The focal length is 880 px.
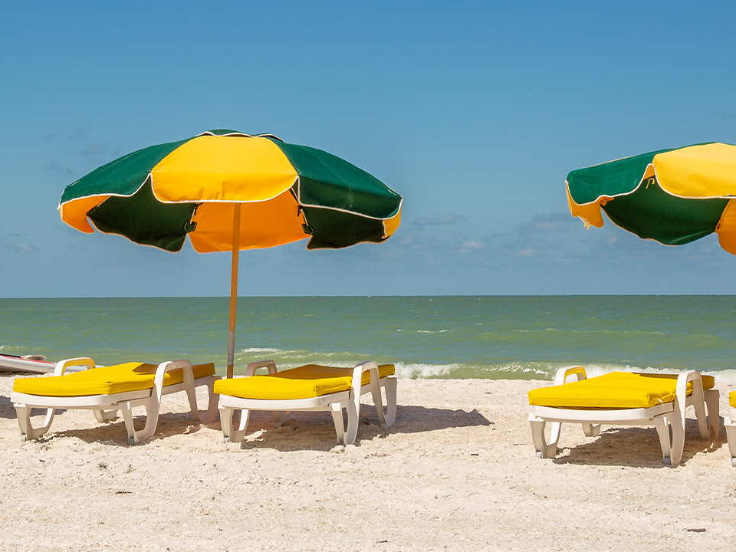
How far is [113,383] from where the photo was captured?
5431 mm

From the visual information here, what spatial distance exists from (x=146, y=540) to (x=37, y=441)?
2.76 metres

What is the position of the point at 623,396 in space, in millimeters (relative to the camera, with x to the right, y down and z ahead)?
(1355, 641, 4707)

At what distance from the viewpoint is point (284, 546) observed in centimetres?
328

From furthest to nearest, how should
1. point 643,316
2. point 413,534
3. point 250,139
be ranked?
point 643,316 → point 250,139 → point 413,534

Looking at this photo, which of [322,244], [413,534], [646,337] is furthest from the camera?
[646,337]

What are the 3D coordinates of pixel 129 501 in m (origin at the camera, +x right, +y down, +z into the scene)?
(-1.10, 1.04, 4.04)

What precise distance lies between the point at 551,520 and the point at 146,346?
20723 mm

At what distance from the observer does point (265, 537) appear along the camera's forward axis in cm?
342

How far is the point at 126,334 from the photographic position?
1143 inches

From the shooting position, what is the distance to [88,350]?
73.2ft

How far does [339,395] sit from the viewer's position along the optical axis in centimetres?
542

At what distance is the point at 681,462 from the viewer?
5.05 metres

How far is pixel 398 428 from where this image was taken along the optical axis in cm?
630

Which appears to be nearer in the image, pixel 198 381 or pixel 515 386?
pixel 198 381

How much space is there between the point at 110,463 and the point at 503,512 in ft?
7.68

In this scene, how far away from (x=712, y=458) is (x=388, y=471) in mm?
1912

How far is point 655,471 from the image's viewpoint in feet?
15.8

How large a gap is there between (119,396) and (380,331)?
2454 cm

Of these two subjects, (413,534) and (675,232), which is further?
(675,232)

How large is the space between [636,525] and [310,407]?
2.16 m

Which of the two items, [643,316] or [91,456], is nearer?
[91,456]

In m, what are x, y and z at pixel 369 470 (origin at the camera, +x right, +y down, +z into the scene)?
(0.00, 1.07, 4.85)
